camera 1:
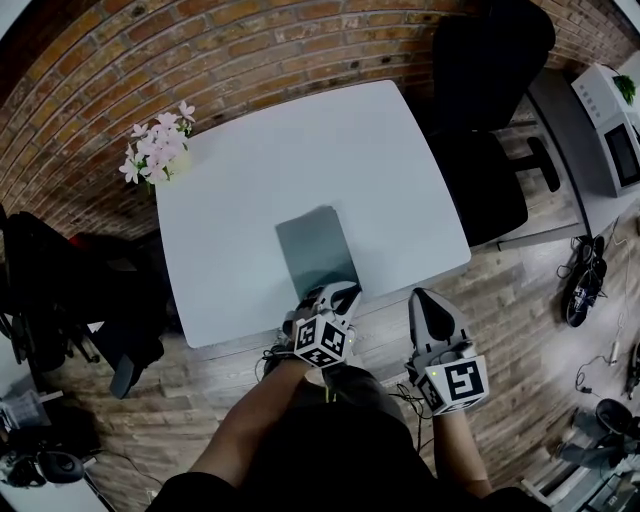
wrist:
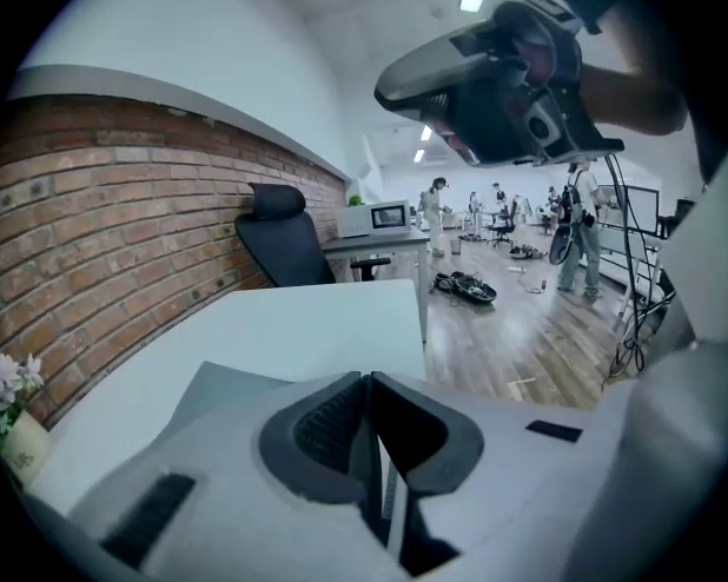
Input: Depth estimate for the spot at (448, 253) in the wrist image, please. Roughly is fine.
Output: approximately 136 inches
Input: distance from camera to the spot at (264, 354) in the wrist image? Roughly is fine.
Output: approximately 9 inches
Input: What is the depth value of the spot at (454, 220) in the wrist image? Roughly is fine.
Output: approximately 183 inches
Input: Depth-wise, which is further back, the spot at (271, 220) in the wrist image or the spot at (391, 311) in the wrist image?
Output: the spot at (271, 220) in the wrist image
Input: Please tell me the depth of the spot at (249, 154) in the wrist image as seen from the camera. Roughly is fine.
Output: approximately 26 inches
